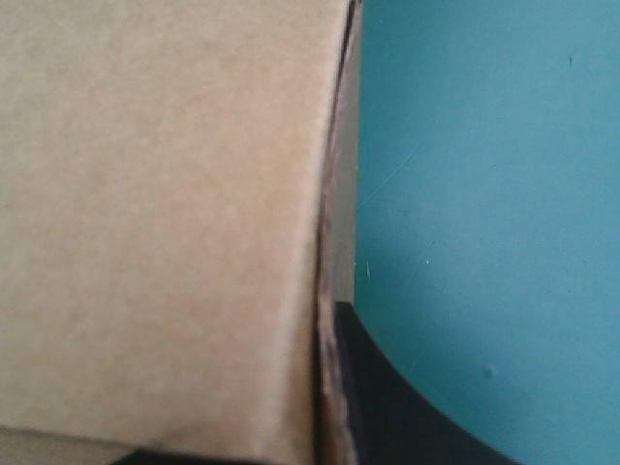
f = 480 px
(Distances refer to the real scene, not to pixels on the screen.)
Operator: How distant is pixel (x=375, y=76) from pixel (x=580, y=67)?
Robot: around 4.3 inches
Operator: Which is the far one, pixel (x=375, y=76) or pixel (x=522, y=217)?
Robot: pixel (x=375, y=76)
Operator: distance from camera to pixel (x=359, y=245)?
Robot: around 10.3 inches
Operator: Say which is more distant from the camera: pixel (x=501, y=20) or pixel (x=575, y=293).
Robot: pixel (x=501, y=20)
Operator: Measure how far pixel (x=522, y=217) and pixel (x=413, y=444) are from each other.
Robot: around 8.1 inches
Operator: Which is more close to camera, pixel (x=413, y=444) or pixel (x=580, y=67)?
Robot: pixel (x=413, y=444)
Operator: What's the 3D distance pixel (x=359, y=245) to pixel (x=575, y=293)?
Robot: around 4.2 inches
